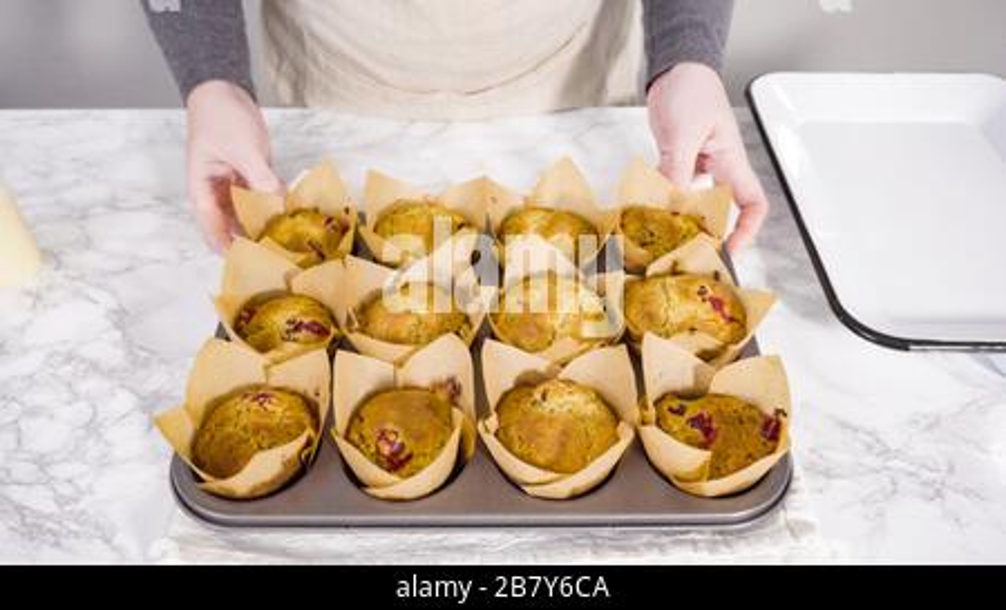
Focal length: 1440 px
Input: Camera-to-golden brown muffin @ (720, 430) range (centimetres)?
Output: 83.2
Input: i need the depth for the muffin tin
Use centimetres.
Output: 83.4
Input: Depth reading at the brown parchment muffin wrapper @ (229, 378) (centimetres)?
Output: 85.9
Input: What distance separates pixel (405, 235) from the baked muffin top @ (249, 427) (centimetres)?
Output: 19.3
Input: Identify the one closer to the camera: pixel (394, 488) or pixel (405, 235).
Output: pixel (394, 488)
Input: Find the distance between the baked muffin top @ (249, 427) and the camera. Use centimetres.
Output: 83.2
